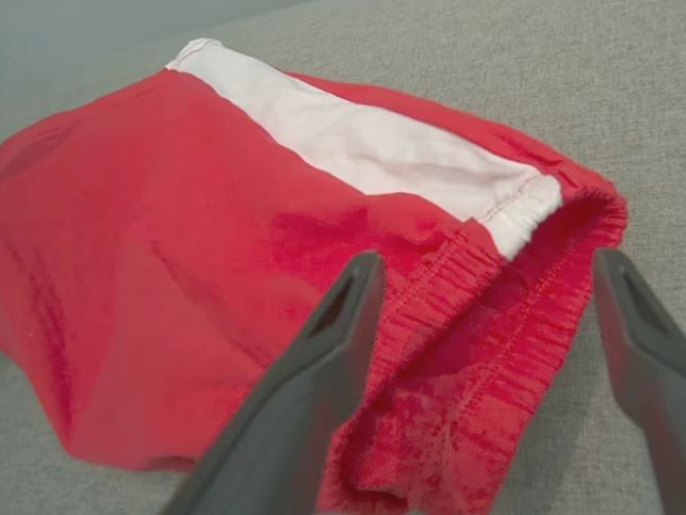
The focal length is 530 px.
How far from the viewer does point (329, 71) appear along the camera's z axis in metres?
0.291

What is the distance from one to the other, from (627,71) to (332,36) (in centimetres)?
18.2

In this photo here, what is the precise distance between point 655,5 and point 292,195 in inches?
7.40

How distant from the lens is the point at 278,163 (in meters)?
0.220

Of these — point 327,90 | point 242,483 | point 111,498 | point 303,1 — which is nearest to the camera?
point 242,483

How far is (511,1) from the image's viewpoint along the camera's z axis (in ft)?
0.860

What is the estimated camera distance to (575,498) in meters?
0.137

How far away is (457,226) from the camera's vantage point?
6.09 inches

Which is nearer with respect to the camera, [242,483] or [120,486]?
[242,483]

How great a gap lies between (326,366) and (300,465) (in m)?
0.015

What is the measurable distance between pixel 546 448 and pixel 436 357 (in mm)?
45

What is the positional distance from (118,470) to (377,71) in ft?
0.681

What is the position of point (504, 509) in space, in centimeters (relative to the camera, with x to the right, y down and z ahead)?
(4.5, 7.1, 14.5)

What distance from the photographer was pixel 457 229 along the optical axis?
0.142 meters

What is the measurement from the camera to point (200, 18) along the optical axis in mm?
743

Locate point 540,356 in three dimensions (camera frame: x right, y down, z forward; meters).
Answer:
(0.053, 0.027, 0.135)

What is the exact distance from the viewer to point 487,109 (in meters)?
0.221

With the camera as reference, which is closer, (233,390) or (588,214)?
(588,214)

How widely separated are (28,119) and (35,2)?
0.488m

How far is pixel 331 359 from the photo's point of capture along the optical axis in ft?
0.273

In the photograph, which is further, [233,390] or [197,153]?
[197,153]

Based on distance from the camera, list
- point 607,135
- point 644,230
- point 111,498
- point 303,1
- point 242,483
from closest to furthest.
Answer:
point 242,483
point 644,230
point 607,135
point 111,498
point 303,1

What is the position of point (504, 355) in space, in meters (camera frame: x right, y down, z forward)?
(0.043, 0.027, 0.136)
